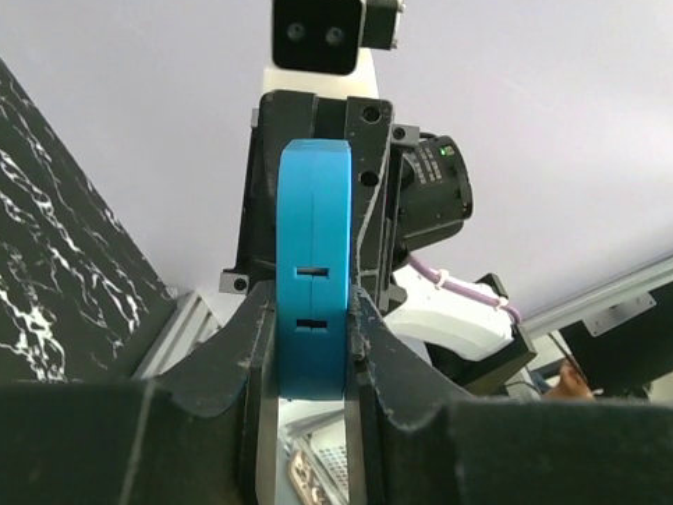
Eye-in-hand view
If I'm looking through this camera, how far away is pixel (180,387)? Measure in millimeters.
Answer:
83
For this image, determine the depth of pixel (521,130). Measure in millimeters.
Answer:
756
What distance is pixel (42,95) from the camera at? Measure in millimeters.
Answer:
719
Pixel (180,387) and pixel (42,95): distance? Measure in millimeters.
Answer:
777
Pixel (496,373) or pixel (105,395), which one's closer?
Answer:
pixel (105,395)
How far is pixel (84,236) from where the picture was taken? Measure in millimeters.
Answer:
676
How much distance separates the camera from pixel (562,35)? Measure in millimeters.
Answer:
707
